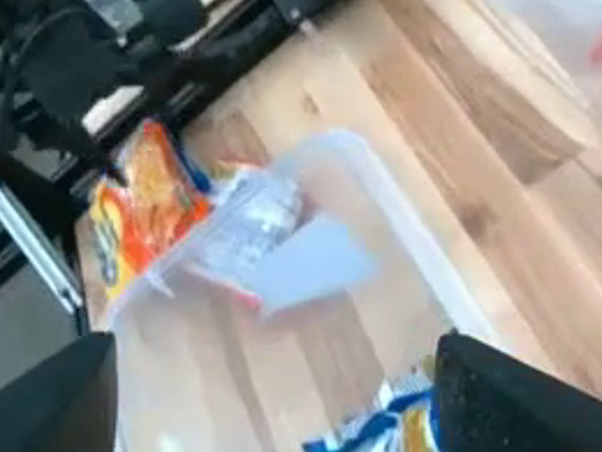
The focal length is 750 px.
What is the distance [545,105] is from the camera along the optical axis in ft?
1.629

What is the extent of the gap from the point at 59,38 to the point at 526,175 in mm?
294

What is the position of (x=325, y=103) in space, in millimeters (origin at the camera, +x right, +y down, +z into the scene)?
(18, -99, 619)

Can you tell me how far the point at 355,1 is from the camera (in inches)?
25.84

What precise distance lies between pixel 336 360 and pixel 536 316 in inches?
4.98

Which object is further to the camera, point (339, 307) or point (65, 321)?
point (65, 321)

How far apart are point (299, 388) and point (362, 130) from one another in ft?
0.661

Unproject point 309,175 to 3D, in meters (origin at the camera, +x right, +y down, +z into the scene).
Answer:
(0.003, -0.026, 0.388)

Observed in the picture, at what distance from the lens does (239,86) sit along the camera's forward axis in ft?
2.286

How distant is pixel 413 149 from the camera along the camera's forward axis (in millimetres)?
542

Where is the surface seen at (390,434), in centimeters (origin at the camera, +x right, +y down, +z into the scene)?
(3.8, 9.1, 33.3)

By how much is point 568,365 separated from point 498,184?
12.7cm

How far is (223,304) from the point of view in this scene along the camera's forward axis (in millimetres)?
572

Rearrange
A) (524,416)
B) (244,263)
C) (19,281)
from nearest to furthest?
(524,416), (244,263), (19,281)

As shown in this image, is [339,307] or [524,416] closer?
[524,416]

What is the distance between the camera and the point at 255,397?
0.514m

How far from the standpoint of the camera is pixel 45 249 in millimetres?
685

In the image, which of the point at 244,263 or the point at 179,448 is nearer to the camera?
the point at 244,263

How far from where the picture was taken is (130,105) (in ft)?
2.398

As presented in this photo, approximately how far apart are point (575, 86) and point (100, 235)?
1.249ft

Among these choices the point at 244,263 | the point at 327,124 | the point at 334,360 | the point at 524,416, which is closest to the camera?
the point at 524,416

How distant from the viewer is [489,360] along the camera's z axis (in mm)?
98

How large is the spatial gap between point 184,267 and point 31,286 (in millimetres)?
408
